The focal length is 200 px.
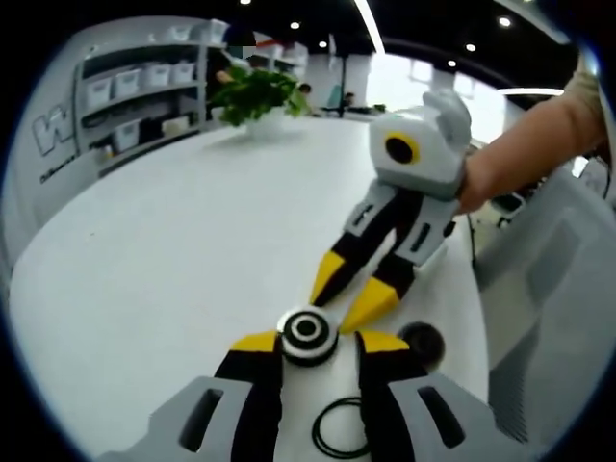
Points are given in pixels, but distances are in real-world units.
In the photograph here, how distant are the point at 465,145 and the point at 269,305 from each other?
203 millimetres

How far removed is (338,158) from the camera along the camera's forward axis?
1.658ft

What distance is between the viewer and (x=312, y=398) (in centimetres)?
10.3

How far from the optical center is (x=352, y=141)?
720mm

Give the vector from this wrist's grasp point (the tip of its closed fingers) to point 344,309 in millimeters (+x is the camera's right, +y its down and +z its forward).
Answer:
(21, 3, 47)

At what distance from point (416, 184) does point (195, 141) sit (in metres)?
0.971

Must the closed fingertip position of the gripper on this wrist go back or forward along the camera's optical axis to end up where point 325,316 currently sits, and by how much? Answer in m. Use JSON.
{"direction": "forward", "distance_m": 0.023}

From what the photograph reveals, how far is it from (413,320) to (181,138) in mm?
2713

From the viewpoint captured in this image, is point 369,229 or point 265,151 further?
point 265,151

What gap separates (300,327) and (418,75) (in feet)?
17.771

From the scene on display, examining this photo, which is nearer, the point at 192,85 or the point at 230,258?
the point at 230,258

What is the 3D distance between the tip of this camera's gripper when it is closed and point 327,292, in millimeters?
44

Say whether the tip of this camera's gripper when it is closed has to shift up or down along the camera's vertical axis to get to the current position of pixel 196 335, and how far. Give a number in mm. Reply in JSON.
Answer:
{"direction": "down", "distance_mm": 21}

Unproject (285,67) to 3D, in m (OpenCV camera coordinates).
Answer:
(-0.542, -3.157, 2.847)

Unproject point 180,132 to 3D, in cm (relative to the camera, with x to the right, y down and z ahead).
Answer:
(-143.9, -111.8, 164.4)

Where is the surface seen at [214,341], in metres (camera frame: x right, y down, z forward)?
(-0.077, 0.081, 0.130)

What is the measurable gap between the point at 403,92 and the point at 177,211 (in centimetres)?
514.6

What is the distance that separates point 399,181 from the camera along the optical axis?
6.14 inches

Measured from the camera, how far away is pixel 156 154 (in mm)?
640

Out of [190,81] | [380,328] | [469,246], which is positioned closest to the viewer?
[380,328]

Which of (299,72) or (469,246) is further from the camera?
(299,72)

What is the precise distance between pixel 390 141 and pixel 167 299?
0.763 feet

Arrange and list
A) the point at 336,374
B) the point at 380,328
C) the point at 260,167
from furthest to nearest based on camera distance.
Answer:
the point at 260,167, the point at 380,328, the point at 336,374

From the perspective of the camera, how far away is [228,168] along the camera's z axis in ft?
1.380

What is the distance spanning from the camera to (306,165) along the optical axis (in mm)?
447

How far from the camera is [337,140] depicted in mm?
717

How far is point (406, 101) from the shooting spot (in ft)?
11.875
